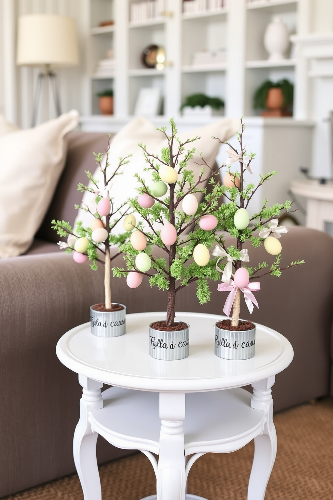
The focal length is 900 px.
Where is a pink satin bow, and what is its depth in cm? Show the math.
Position in the image: (233, 293)
Edges: (219, 291), (259, 289)
Span in pixels = √((259 - 219)² + (291 - 289)²) = 40 px
Physical span ≈ 8.7 cm
Distance from the camera = focal length · physical span / span in pixels = 900 · 8.7 / 40 = 195.7 cm
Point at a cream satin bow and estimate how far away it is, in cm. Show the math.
Position in the image: (229, 262)
Edges: (219, 271), (243, 248)
Span in pixels = √((243 - 219)² + (271 - 248)²) = 33 px
Physical span ≈ 7.0 cm
Distance from the camera = focal length · physical span / span in pixels = 900 · 7.0 / 33 = 190.9 cm
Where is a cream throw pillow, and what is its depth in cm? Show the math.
Position in the image: (153, 147)
Edges: (83, 196), (237, 118)
Span in pixels = √((237 - 83)² + (196 - 118)²) = 173 px
Physical span ≈ 52.3 cm
Distance from the camera = focal length · physical span / span in pixels = 900 · 52.3 / 173 = 272.1 cm
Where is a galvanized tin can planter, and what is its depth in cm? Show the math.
Position in the image: (234, 343)
Edges: (215, 342), (254, 345)
Span in pixels = √((254 - 215)² + (345 - 342)²) = 39 px
Physical span ≈ 8.4 cm
Distance from the camera = focal length · physical span / span in pixels = 900 · 8.4 / 39 = 193.8 cm
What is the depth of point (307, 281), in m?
2.620
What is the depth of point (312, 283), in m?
2.636
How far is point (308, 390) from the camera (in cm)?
275.1
